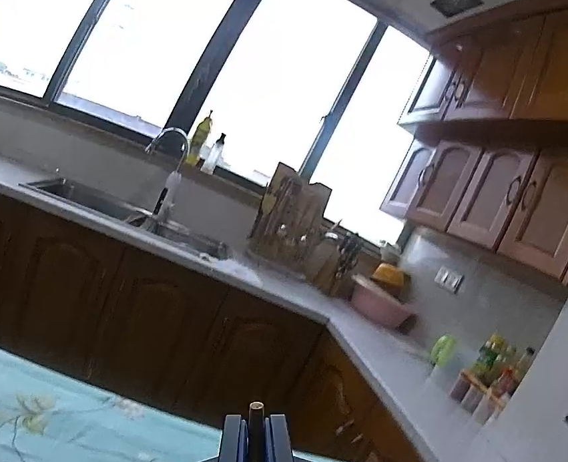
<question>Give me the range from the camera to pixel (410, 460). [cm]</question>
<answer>74.1</answer>
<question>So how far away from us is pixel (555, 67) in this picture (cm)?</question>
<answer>106.3</answer>
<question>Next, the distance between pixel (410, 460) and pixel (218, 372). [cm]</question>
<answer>74.5</answer>
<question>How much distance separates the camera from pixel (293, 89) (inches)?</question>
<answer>78.5</answer>
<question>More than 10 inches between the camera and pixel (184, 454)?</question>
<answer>Yep.</answer>
